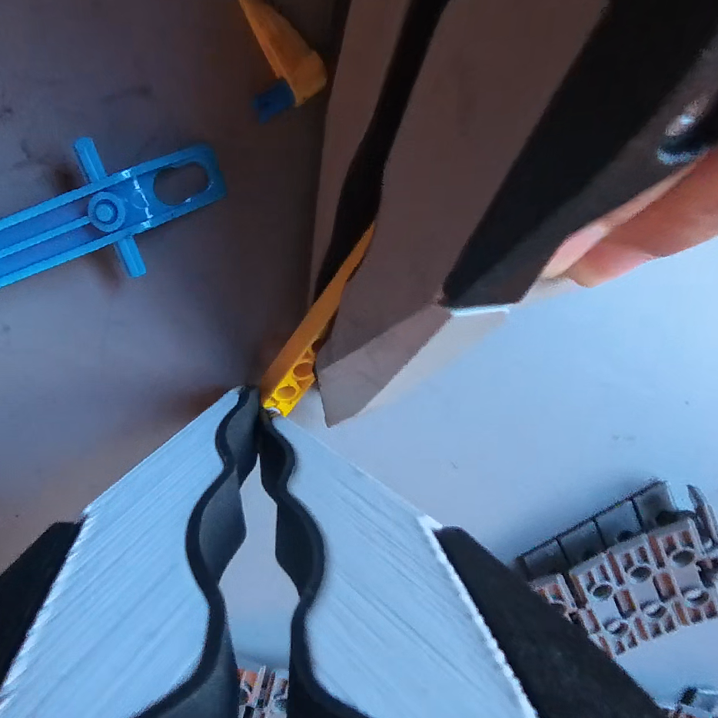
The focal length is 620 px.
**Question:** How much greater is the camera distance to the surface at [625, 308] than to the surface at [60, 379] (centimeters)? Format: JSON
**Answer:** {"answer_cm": 3.4}

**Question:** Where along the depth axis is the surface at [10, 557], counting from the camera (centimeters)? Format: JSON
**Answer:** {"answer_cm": 15.3}

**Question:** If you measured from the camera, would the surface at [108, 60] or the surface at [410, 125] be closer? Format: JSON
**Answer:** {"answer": "surface at [410, 125]"}

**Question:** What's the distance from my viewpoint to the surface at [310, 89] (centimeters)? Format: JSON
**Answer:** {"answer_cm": 14.3}

